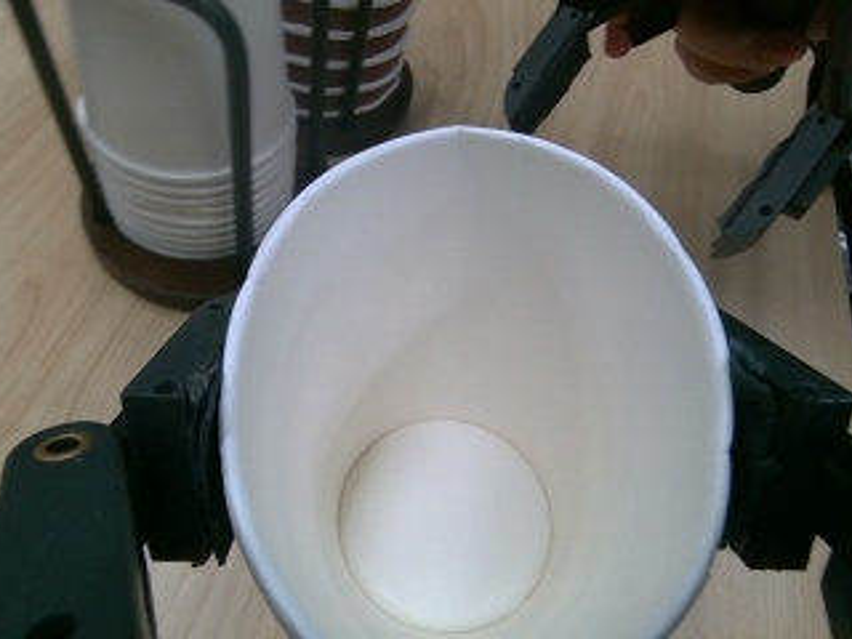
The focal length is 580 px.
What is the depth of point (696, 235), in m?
0.30
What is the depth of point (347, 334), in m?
0.10
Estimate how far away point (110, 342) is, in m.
0.22
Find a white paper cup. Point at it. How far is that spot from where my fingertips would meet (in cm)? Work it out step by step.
Where the fingertips would meet: pixel (446, 352), depth ≈ 11.2 cm
White paper cup: pixel (469, 387), depth ≈ 12.3 cm
Ahead = object depth - fingertip depth = 12.3 - 11.2 = 1.1 cm
Right of the fingertips ≈ 0.6 cm
Down from the fingertips ≈ 0.8 cm
Distance = √(ahead² + right² + down²) = √(1.1² + 0.6² + 0.8²) = 1.5 cm
